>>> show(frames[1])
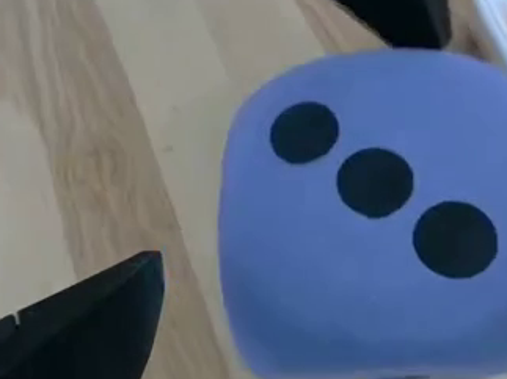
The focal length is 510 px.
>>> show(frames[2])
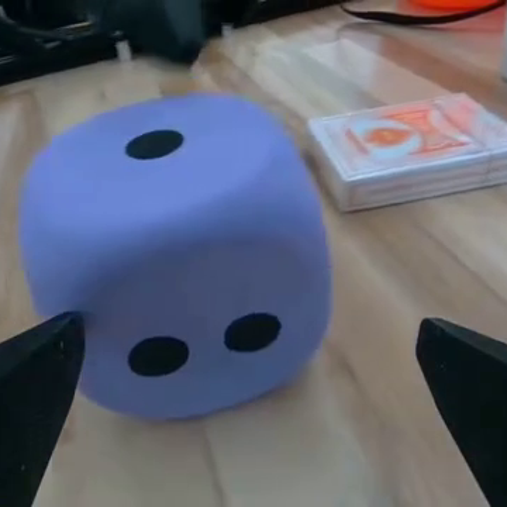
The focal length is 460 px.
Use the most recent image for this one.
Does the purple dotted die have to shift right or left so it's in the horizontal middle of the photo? right
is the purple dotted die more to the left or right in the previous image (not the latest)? right
